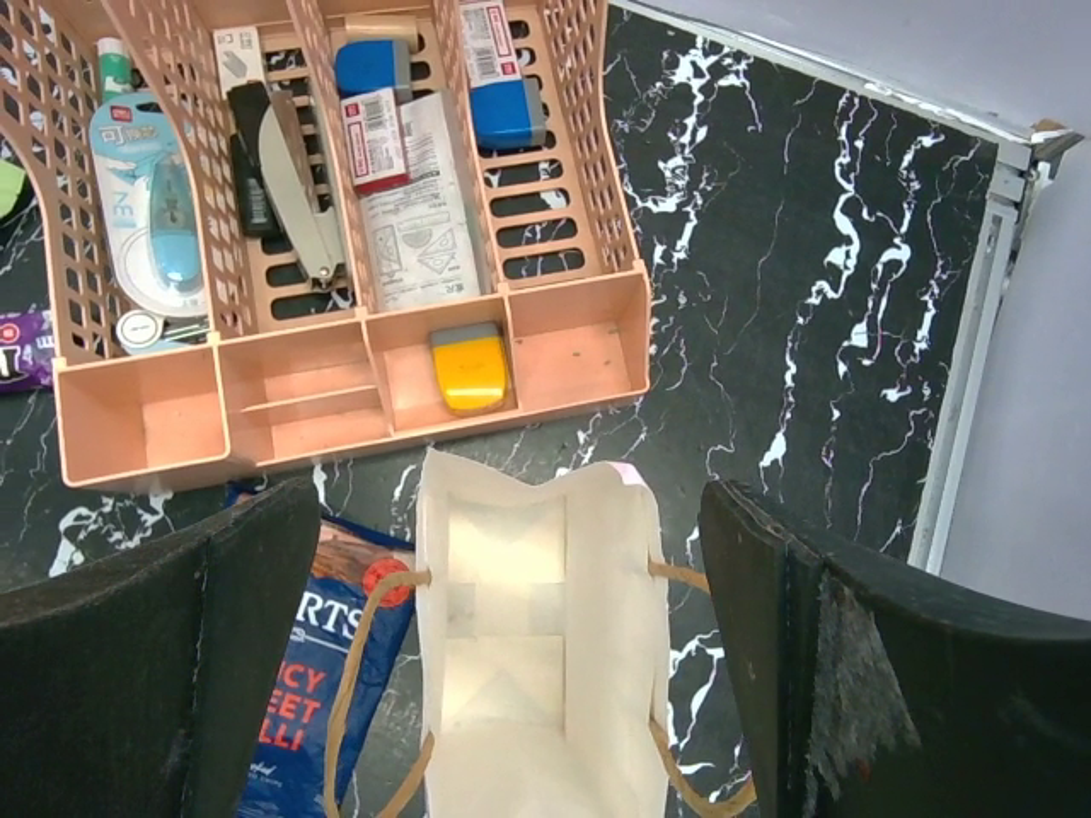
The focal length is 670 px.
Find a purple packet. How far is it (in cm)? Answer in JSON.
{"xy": [24, 331], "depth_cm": 41.2}
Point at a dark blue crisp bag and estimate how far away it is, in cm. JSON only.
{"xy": [353, 558], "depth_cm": 41.6}
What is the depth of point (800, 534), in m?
0.11
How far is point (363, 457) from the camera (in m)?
0.44
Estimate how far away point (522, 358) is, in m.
0.46
